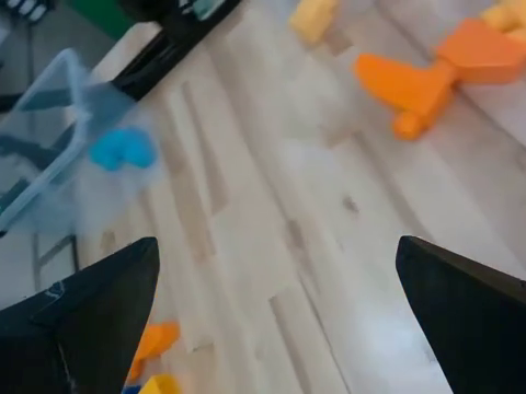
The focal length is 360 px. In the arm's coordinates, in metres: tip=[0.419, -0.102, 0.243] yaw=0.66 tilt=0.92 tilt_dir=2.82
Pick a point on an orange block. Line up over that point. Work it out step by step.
Orange block: at (489, 56)
Going straight down, the gripper lands at: (439, 301)
Offset right in the picture ≈ 0.077 m
Offset up in the picture ≈ 0.190 m
Picture right, in the arm's axes = (cos(yaw), sin(yaw)) = (cos(0.66), sin(0.66)) = (0.790, 0.613)
Picture up, in the arm's axes = (-sin(yaw), cos(yaw)) = (-0.613, 0.790)
Move = offset right · picture right + offset up · picture up = 0.077 · (0.790, 0.613) + 0.190 · (-0.613, 0.790) = (-0.056, 0.197) m
Goal = tip + move = (0.419, -0.102) + (-0.056, 0.197) = (0.363, 0.095) m
Distance to move = √((-0.056)² + 0.197²) = 0.205 m
Lined up before the move (within 0.02 m)? 0.205 ≥ 0.02, so no
